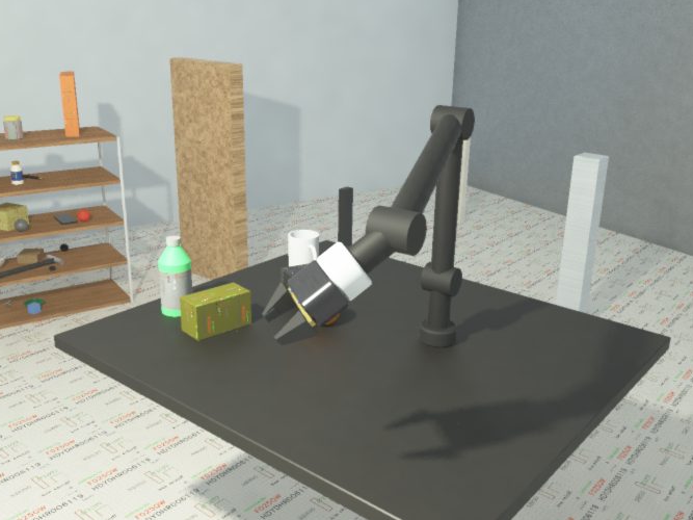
The spot at pixel [442, 214] is at a depth of 1.41 m.
The spot at pixel [273, 400] lies at roughly 1.28 m from the camera.
The nearer to the camera, of the mug at [302, 247] and the box at [215, 311], is the box.
The bottle at [174, 276] has a depth from the camera of 1.57 m.
